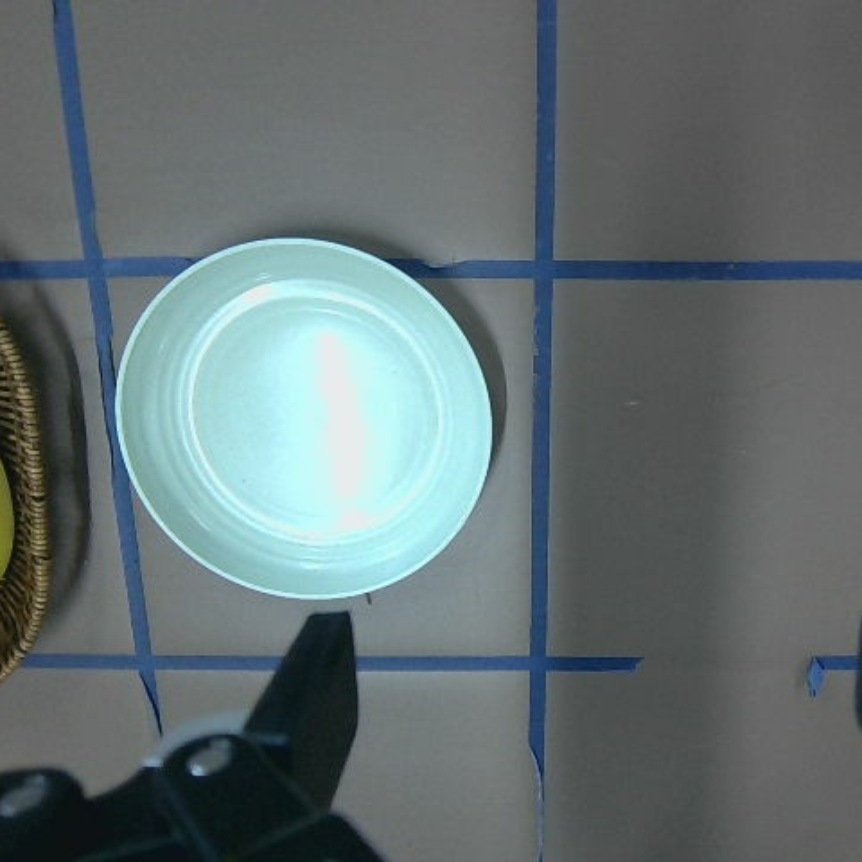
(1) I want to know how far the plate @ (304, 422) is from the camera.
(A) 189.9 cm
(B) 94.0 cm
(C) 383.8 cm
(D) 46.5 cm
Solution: D
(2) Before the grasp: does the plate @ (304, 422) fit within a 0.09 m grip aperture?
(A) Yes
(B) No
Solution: B
